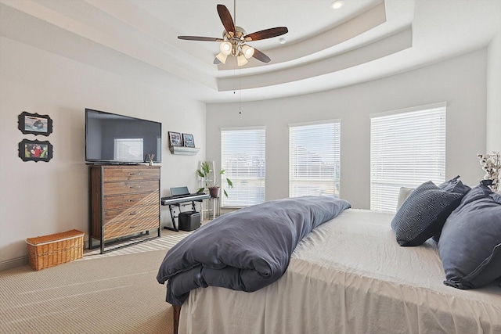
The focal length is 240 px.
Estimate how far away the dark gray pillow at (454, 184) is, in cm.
169.7
